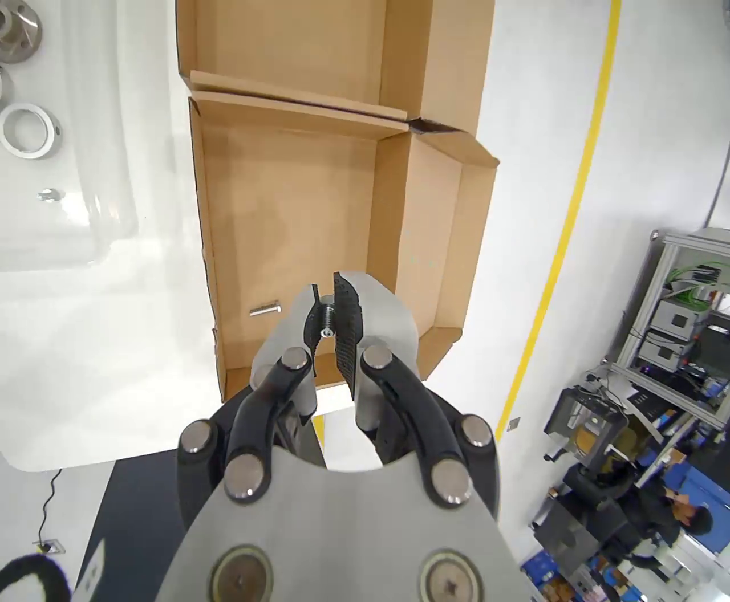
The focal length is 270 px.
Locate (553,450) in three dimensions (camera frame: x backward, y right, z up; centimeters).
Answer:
(-257.8, 202.5, -161.3)

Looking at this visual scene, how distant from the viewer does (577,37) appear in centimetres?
115.7

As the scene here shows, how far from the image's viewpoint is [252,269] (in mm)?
342

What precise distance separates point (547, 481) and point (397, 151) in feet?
13.360

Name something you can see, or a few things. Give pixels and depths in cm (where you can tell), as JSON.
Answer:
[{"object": "metal flange", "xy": [16, 28]}, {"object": "small nut", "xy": [49, 196], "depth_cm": 25.2}]

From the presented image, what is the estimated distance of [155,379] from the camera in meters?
0.349

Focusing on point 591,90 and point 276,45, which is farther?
point 591,90

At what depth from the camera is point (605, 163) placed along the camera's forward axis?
148.1 cm

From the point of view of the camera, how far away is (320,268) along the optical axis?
0.375 m

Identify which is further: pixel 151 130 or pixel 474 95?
pixel 474 95

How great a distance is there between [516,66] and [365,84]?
4.222ft

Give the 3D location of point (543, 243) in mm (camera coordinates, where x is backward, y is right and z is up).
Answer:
(-1522, 1102, 263)

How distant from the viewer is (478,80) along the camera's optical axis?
30.6 cm

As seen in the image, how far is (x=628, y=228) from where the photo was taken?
1.764 metres

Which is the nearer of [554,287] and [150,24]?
[150,24]

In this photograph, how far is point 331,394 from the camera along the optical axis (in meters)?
0.456

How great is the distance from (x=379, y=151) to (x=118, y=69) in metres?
0.274

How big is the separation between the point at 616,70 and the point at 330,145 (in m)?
2.010
